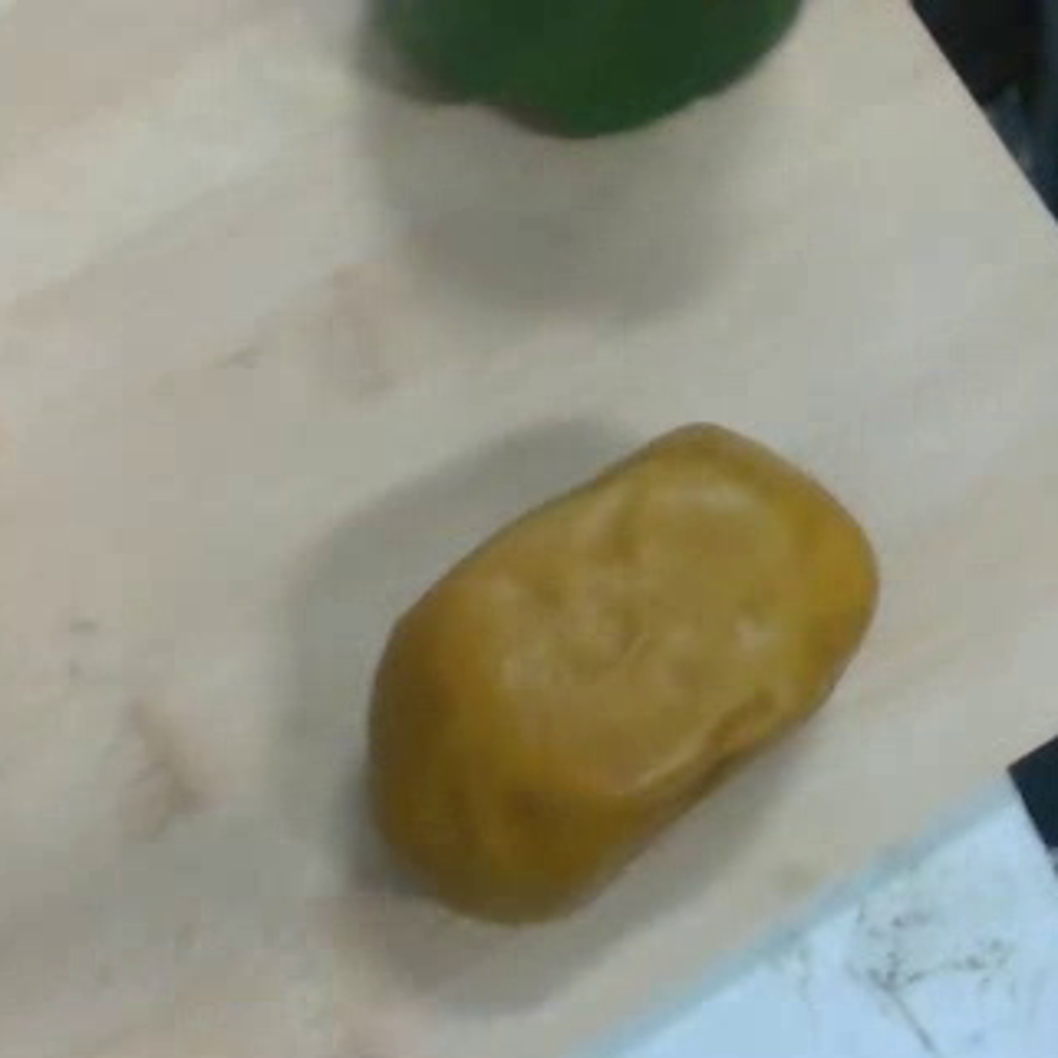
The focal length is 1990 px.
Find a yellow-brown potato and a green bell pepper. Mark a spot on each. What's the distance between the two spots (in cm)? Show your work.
Yellow-brown potato: at (624, 670), depth ≈ 30.7 cm
Green bell pepper: at (588, 51), depth ≈ 33.4 cm
Difference in the image plane ≈ 10.5 cm
Depth difference = 33.4 - 30.7 = 2.7 cm
Straight-line distance = √(difference in the image plane² + depth difference²) = √(10.5² + 2.7²) = 10.8 cm
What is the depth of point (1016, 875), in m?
0.373
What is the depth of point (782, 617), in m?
0.311
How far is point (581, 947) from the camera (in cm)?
34.8
